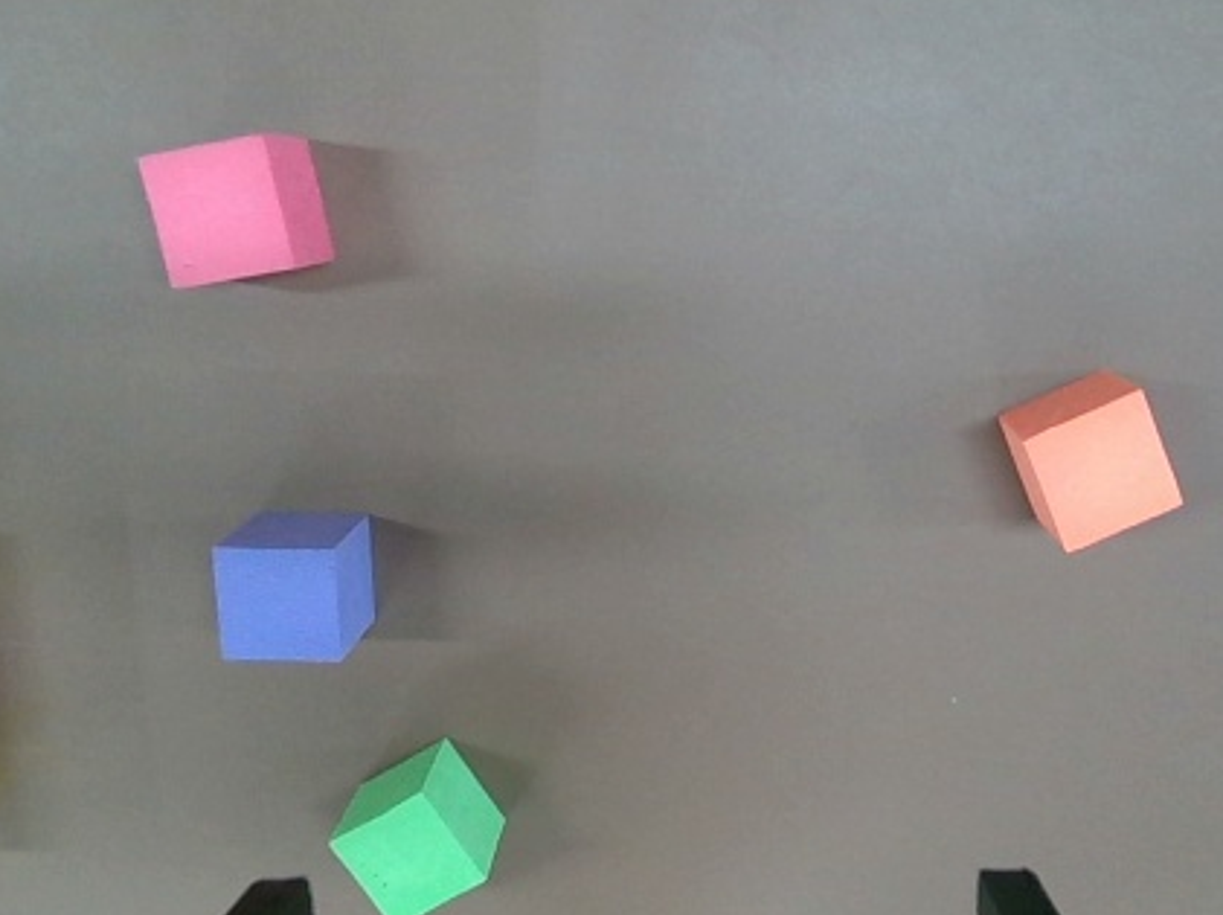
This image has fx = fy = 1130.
### After mirroring the image horizontally, which of the two has the larger x coordinate, the orange cube @ <1085, 437> or the green cube @ <419, 829>?
the green cube

### Would 'it's to the right of the green cube @ <419, 829>' be a correct hint for locating the orange cube @ <1085, 437> in this photo?
yes

### In top-left-origin pixel coordinates, is the y of the orange cube @ <1085, 437> minus the y of the green cube @ <419, 829> positive or negative?
negative

